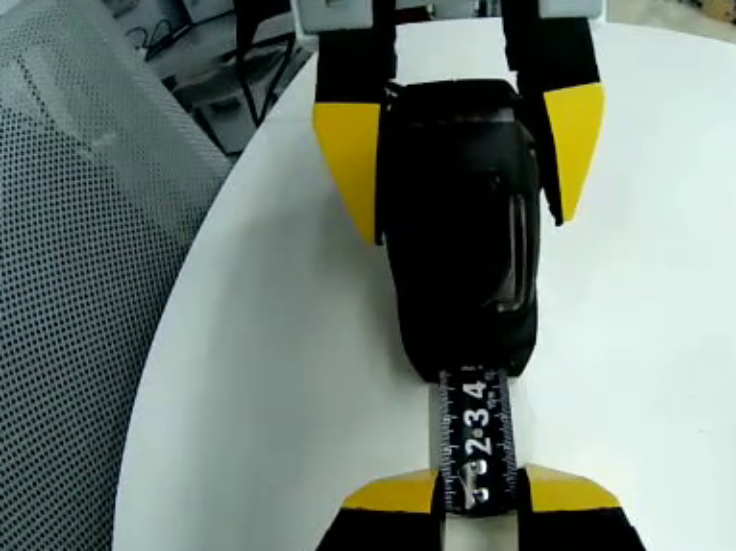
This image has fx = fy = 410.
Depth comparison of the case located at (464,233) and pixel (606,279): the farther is pixel (606,279).
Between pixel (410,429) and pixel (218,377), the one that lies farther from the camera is pixel (218,377).
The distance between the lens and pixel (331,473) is 5.2in.
